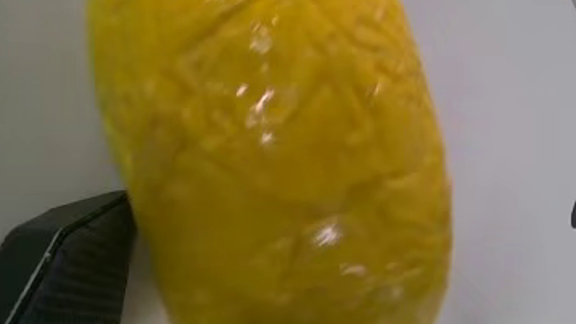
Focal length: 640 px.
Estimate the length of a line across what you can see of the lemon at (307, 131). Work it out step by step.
Actual size ≈ 4.2 cm
Opposite edges: (129, 193), (428, 90)
Size in the image = √((428 - 129)² + (193 - 90)²) = 316 px
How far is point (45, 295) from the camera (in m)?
0.07
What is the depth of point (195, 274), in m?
0.08
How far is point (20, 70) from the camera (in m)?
0.10
